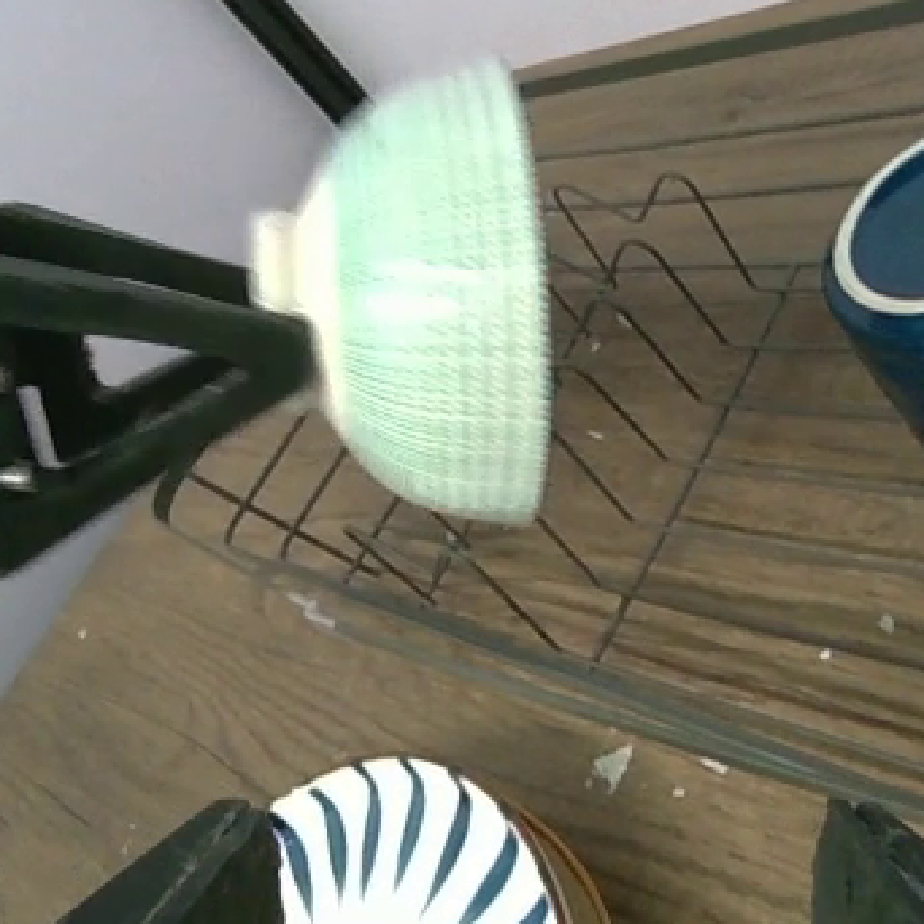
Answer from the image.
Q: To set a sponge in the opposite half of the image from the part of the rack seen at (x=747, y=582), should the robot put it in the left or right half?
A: left
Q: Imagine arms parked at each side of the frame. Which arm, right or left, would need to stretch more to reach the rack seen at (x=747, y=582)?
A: left
